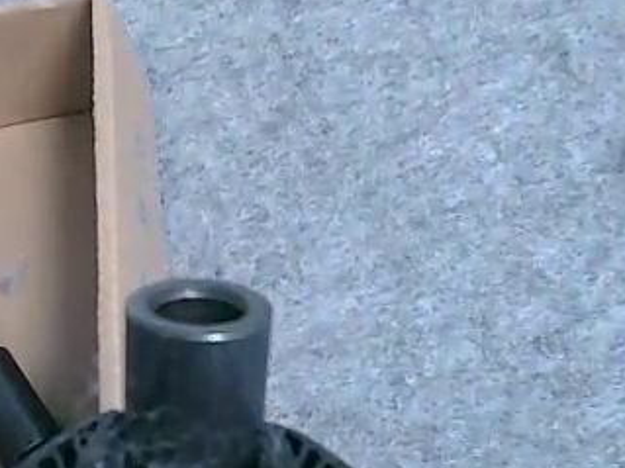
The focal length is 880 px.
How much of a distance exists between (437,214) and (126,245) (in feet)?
0.311

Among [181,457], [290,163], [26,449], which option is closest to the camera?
[181,457]

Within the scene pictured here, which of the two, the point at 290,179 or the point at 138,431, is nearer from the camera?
the point at 138,431

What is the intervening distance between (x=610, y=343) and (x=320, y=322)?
0.077m

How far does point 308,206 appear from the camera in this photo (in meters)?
0.269

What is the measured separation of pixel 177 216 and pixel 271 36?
7.3 cm

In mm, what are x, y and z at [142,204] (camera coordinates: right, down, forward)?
(-48, -8, 245)

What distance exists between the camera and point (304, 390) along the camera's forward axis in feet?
0.794

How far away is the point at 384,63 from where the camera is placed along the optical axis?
290mm

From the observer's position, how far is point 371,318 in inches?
9.84

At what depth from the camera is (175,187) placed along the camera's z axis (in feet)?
0.912

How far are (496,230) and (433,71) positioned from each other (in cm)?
5.9

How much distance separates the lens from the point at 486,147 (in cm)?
27.1

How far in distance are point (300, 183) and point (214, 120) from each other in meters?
0.039

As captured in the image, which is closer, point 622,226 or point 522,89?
point 622,226

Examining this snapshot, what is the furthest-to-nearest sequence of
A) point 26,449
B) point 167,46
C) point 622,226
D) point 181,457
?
point 167,46
point 622,226
point 26,449
point 181,457

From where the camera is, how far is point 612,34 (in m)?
0.284

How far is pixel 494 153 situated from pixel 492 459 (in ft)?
0.301

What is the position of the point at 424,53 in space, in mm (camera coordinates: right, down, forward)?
(35, -58, 290)

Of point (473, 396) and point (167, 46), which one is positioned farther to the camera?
point (167, 46)

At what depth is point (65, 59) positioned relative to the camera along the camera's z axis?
0.892 feet

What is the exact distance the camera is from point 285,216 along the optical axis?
268mm

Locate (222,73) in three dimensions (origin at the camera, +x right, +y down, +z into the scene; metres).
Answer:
(-0.030, -0.054, 0.296)
